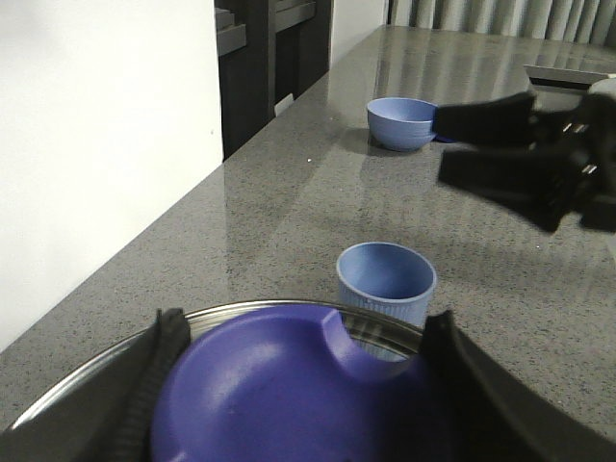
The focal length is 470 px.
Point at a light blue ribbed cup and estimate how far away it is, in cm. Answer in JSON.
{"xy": [386, 278], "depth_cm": 43.5}
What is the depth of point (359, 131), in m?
0.970
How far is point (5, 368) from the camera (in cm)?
40.2
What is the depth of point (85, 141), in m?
0.471
